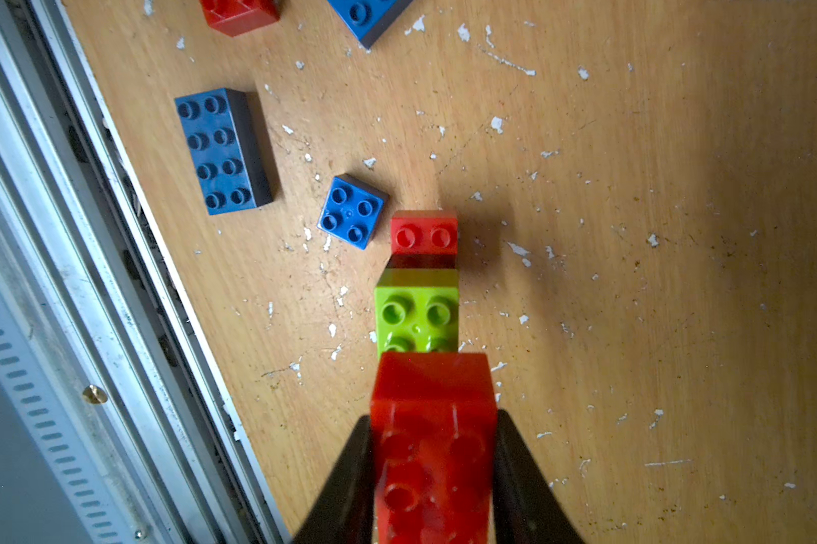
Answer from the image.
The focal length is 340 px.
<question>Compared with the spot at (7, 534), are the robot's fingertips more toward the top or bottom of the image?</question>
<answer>top</answer>
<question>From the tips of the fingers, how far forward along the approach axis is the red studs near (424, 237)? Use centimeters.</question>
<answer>7.6 centimeters</answer>
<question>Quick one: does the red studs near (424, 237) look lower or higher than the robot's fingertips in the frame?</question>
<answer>higher</answer>
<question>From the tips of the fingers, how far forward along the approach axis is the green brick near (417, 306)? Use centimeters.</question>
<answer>3.7 centimeters</answer>
